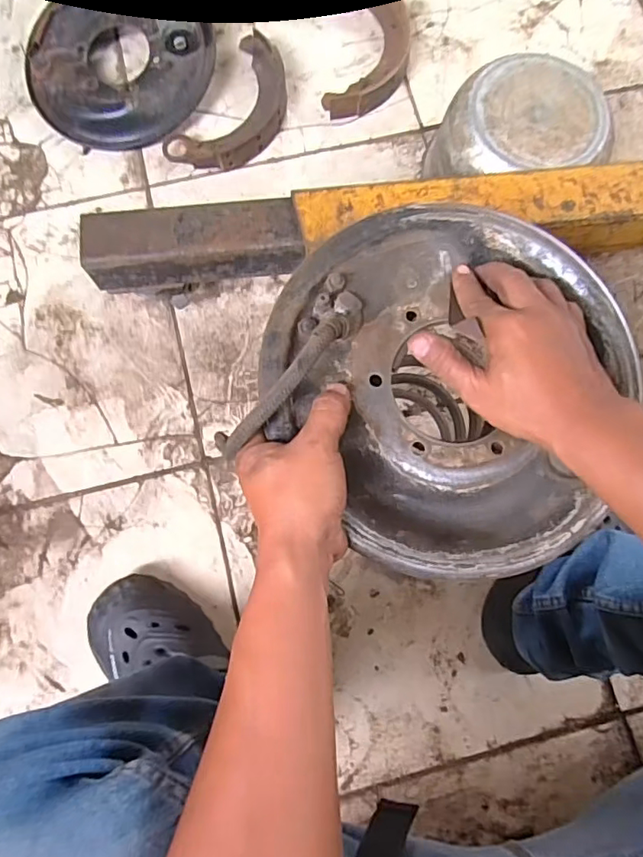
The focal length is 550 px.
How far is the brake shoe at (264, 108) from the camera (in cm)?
77.4
